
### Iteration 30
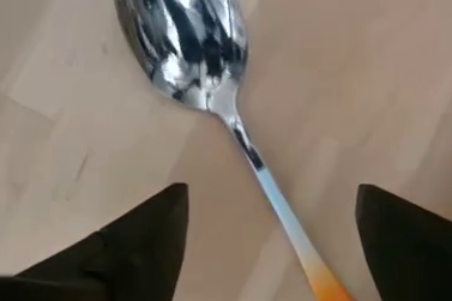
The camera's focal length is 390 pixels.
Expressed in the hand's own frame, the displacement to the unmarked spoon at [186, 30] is 2.3 cm left, 4.5 cm up and 3.3 cm forward.

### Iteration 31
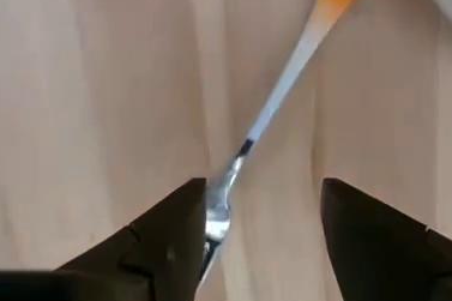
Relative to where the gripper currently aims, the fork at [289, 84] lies 1.6 cm right and 2.1 cm up.
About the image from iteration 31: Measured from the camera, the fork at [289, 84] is 15.7 cm away.
